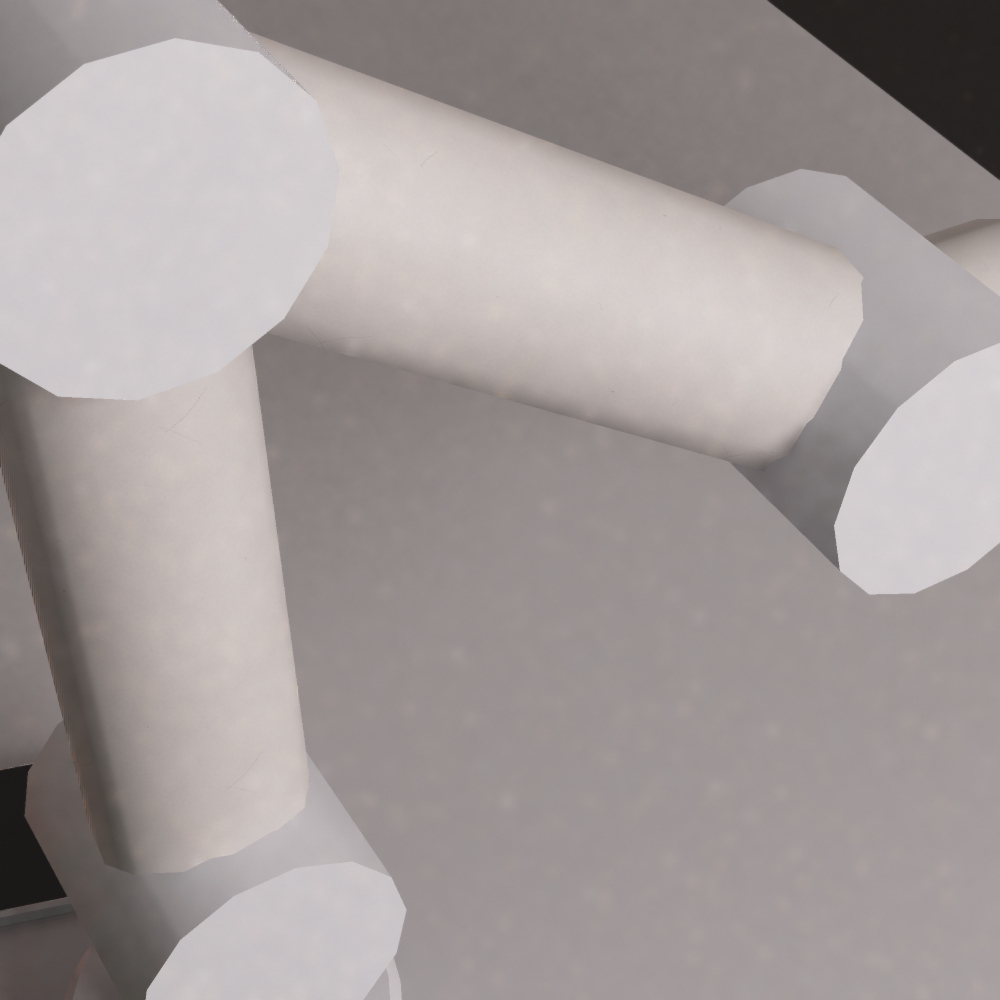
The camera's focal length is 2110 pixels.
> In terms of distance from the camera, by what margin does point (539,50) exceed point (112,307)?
About 80.3 centimeters
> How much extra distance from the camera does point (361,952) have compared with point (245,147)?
About 20.3 centimeters
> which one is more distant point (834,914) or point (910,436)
Point (834,914)
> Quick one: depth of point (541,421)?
About 100.3 centimeters
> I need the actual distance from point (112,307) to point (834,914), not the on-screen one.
About 43.7 centimeters
